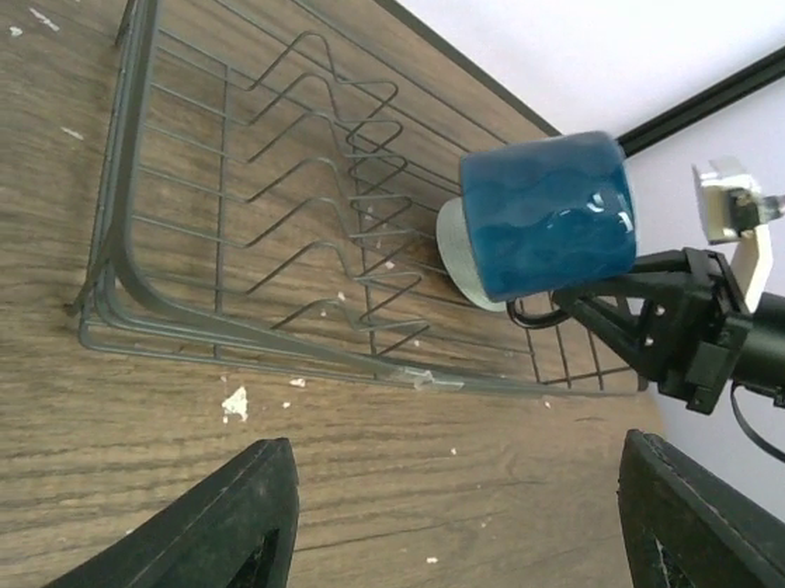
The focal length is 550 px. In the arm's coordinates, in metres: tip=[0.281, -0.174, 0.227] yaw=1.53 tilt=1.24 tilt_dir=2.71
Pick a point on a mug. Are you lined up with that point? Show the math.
Mug: pixel (549, 214)
Going straight down, the gripper lands at: (42, 578)
Error right in the picture ≈ 0.117 m
Error up in the picture ≈ 0.160 m
Picture right, in the arm's axes = (cos(yaw), sin(yaw)) = (cos(1.53), sin(1.53)) = (0.041, 0.999)
Picture up, in the arm's axes = (-sin(yaw), cos(yaw)) = (-0.999, 0.041)
Move = error right · picture right + error up · picture up = 0.117 · (0.041, 0.999) + 0.160 · (-0.999, 0.041) = (-0.155, 0.123) m
New position = tip + move = (0.281, -0.174) + (-0.155, 0.123) = (0.126, -0.051) m
Distance to move = √((-0.155)² + 0.123²) = 0.198 m
Lined up (within 0.02 m)? 0.198 ≥ 0.02, so no
